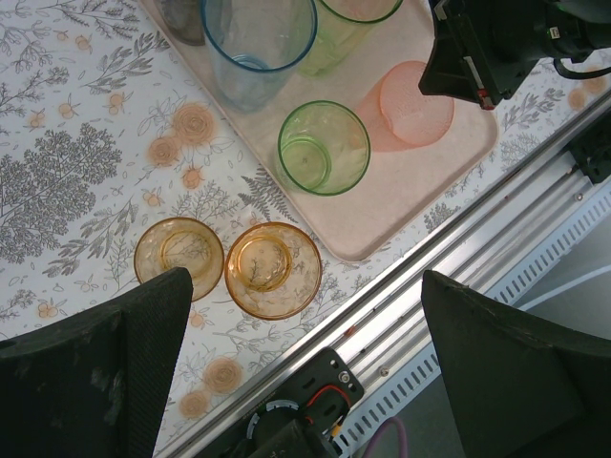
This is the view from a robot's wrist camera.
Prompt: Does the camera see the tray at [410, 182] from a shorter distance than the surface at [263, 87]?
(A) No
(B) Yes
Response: (A)

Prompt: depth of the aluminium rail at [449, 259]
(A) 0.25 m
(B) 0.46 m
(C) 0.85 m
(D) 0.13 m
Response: (B)

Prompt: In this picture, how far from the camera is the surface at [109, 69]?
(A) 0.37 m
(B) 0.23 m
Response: (A)

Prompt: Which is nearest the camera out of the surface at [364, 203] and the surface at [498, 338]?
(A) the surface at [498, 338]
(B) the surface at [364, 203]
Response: (A)

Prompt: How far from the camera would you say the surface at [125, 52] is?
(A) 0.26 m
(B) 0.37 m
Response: (B)

